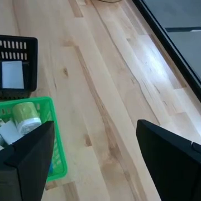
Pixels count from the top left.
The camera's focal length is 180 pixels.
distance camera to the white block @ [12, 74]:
30 centimeters
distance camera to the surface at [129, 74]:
41 centimeters
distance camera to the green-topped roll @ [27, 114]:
23 centimeters
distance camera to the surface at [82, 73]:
37 centimeters
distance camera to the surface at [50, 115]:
25 centimeters
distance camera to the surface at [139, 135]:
11 centimeters
